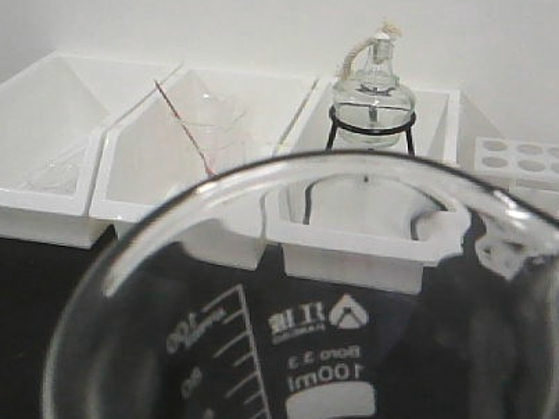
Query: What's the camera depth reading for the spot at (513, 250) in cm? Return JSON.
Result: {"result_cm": 10.2}
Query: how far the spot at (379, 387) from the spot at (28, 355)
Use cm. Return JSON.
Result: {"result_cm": 49.3}
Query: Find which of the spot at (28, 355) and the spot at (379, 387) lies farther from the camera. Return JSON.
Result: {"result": "spot at (28, 355)"}
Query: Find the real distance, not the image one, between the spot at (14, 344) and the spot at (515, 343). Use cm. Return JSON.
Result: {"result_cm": 53.4}
